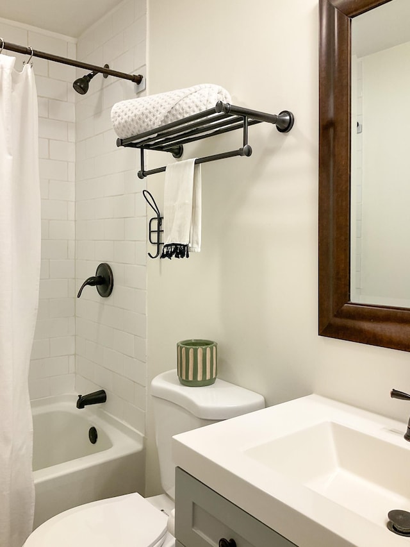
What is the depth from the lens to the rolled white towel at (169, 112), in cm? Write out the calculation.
Edge pixels: (112, 125), (225, 90)
Actual size across the view ≈ 38.5 cm
Apparent size = √((225 − 112)² + (125 − 90)²) = 118 px
Focal length ≈ 480 px
Depth = focal length × actual size ÷ apparent size = 480 × 38.5 ÷ 118 = 156.6 cm
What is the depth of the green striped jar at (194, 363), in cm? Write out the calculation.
Edge pixels: (196, 339), (196, 386)
Actual size across the view ≈ 15.6 cm
Apparent size = 386 − 339 = 47 px
Depth = focal length × actual size ÷ apparent size = 480 × 15.6 ÷ 47 = 159.3 cm
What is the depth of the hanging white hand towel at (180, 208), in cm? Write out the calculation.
Edge pixels: (181, 161), (180, 258)
Actual size across the view ≈ 31.6 cm
Apparent size = √((181 − 180)² + (258 − 161)²) = 97 px
Depth = focal length × actual size ÷ apparent size = 480 × 31.6 ÷ 97 = 156.4 cm
